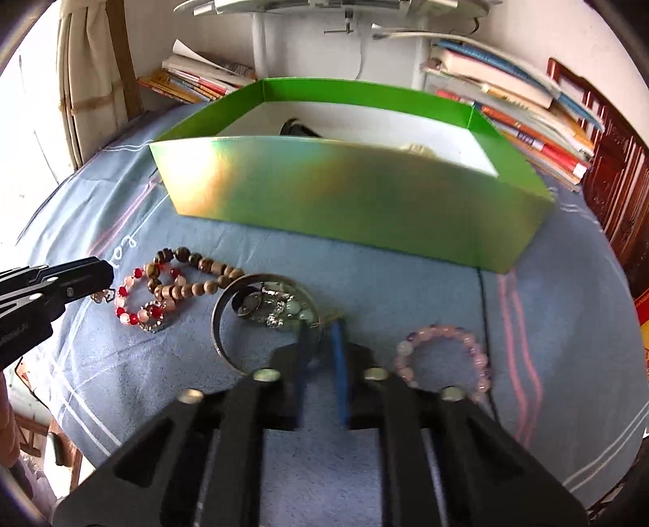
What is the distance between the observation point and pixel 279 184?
0.478ft

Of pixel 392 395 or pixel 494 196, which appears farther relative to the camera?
pixel 494 196

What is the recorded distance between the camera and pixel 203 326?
13.5 cm

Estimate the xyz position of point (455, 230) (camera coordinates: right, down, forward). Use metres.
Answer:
(0.084, -0.020, 0.139)

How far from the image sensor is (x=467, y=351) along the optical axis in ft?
0.403

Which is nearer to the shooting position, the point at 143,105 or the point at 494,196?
the point at 494,196

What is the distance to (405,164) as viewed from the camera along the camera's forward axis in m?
0.115

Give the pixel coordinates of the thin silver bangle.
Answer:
(227, 324)

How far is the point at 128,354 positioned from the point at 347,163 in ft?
0.585

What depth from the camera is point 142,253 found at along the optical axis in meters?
0.171

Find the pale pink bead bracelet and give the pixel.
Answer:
(446, 357)

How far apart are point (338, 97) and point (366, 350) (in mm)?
293

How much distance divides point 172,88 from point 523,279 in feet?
2.377

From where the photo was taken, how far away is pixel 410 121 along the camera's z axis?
26.2 centimetres

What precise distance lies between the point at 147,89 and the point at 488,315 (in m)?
0.774

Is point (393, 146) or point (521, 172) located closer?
point (521, 172)

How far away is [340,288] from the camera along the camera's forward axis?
153 millimetres

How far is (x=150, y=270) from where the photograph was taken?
145mm

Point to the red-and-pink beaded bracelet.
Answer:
[138,300]

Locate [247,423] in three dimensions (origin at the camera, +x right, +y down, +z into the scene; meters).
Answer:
(-0.020, 0.043, 0.055)
